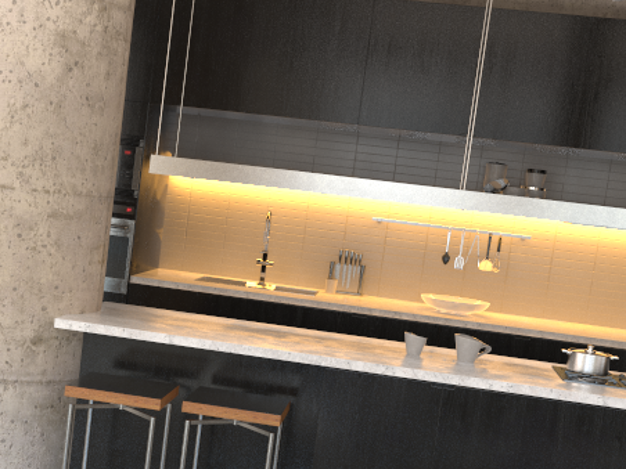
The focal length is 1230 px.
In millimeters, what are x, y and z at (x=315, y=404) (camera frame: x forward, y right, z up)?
(6110, 11, -847)

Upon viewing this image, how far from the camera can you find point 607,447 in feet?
18.6

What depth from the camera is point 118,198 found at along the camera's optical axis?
8.61 meters

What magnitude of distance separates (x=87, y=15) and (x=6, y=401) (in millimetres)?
1930

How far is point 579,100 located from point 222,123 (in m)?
2.71

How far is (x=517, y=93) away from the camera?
27.5 feet

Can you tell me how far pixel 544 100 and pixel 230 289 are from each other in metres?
2.44

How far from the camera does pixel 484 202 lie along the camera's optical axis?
5903 millimetres

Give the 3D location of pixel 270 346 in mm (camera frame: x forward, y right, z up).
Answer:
(5859, -201, -535)

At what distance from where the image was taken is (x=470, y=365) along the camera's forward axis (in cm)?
611

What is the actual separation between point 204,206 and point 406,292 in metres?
1.69

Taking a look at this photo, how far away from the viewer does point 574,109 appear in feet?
27.4

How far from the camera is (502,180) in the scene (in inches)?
360

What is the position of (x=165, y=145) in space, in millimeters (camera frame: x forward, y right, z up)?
(9323, -1119, 673)

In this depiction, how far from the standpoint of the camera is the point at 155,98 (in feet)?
28.1

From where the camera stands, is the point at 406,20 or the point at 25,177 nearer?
the point at 25,177

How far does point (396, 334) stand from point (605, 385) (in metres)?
2.62

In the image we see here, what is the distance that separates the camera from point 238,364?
6.13 meters

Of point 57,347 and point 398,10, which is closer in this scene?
point 57,347

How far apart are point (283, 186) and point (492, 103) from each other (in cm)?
282

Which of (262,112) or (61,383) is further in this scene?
(262,112)
